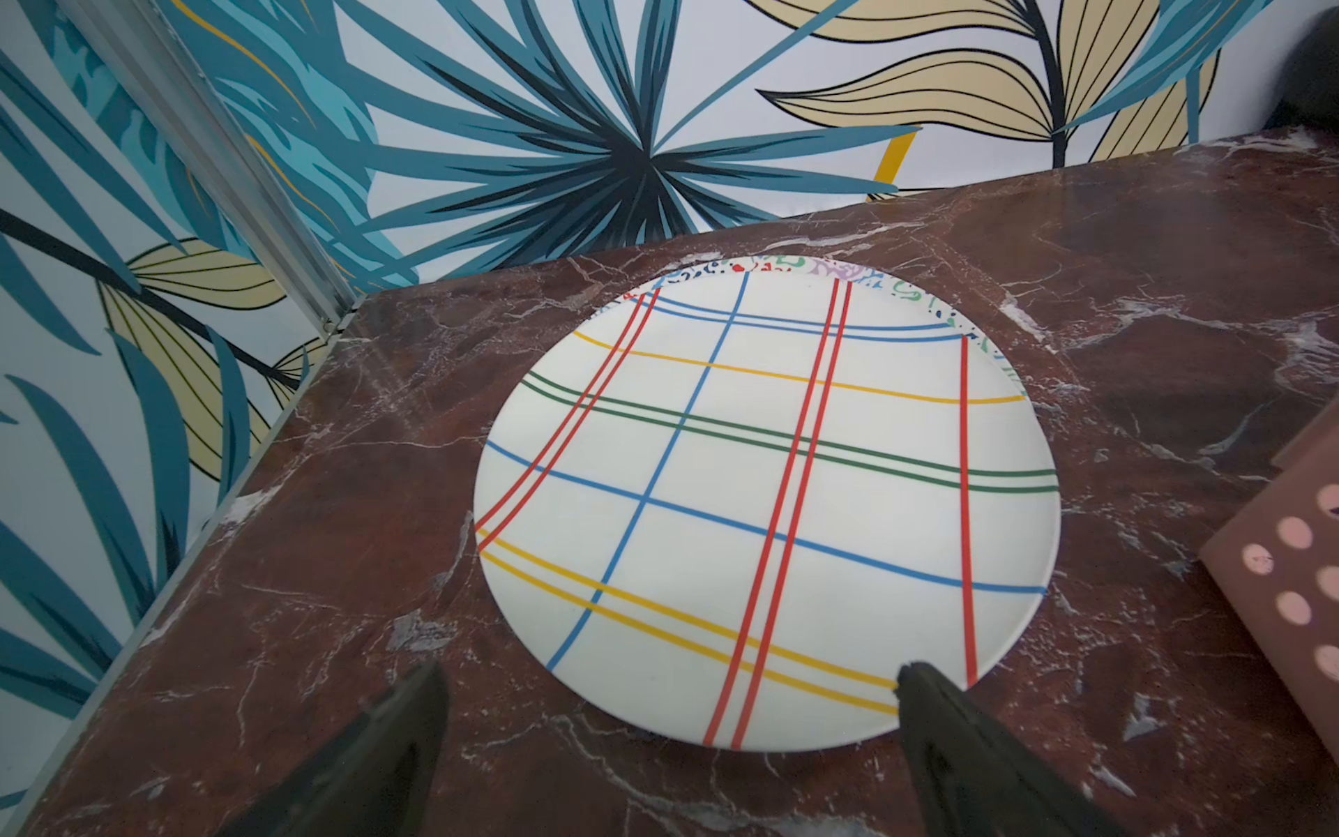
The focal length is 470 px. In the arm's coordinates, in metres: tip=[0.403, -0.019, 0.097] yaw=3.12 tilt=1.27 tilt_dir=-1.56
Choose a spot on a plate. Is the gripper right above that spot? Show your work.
Plate: pixel (722, 570)
Going straight down, the gripper lands at: (699, 777)
Error right in the picture ≈ 0.014 m
Error up in the picture ≈ 0.059 m
Picture right, in the arm's axes = (cos(yaw), sin(yaw)) = (cos(3.12), sin(3.12)) = (-1.000, 0.022)
Picture up, in the arm's axes = (-sin(yaw), cos(yaw)) = (-0.022, -1.000)
Move = error right × picture right + error up × picture up = 0.014 × (-1.000, 0.022) + 0.059 × (-0.022, -1.000) = (-0.015, -0.059) m
Target = tip + move = (0.403, -0.019) + (-0.015, -0.059) = (0.388, -0.078) m
Length of the move = √((-0.015)² + (-0.059)²) = 0.061 m
Lined up (within 0.02 m)? 0.061 ≥ 0.02, so no
